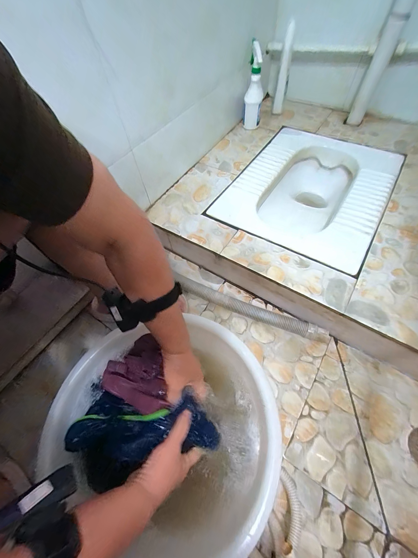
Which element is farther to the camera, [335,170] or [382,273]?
[335,170]

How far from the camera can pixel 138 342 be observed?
45.3cm

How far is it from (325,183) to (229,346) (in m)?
0.76

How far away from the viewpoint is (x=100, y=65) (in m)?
0.41

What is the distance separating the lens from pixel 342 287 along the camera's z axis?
19.62 inches

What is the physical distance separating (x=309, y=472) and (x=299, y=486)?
3.1cm

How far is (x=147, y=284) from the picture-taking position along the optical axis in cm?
29.5

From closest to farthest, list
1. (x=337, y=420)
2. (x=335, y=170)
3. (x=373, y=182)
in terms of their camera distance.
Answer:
(x=337, y=420)
(x=373, y=182)
(x=335, y=170)

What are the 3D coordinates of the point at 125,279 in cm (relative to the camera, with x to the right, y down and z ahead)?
(-10.7, 0.0, 29.5)

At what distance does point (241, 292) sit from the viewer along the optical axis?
630mm

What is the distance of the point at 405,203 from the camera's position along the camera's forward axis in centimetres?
61.0

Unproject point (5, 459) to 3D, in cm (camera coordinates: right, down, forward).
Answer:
(-40.2, 35.7, 45.2)

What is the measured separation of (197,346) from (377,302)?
38.1cm

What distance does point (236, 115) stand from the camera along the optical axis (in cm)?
96.1

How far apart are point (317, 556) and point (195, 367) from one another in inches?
14.42

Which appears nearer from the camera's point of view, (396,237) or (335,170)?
(396,237)

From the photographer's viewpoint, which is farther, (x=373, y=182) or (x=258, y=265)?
(x=373, y=182)

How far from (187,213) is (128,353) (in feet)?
1.32

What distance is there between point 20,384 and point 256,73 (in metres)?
1.11

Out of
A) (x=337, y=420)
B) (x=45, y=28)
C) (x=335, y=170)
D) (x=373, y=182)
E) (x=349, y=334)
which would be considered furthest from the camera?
(x=335, y=170)

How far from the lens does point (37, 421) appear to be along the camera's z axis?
49.7 centimetres

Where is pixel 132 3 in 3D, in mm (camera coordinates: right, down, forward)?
(-121, -436, 363)

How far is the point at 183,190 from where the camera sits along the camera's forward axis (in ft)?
2.31
